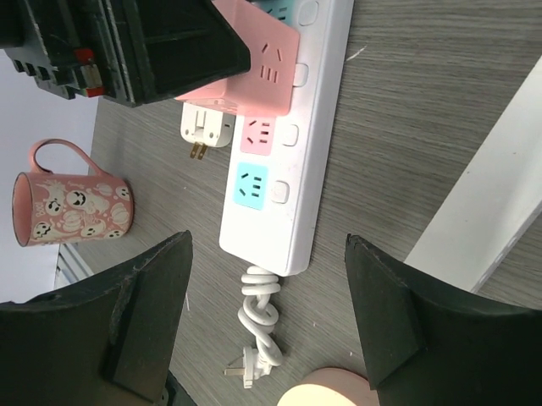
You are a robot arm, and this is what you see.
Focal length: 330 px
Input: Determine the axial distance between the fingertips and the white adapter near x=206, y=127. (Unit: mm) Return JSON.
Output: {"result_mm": 178}
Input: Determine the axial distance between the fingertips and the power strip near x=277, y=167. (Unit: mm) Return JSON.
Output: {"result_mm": 95}
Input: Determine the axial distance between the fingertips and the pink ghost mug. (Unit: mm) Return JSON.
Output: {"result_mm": 150}
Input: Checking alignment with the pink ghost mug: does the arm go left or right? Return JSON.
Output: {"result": "left"}
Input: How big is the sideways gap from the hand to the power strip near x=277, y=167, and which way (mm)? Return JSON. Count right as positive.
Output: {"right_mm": 6}
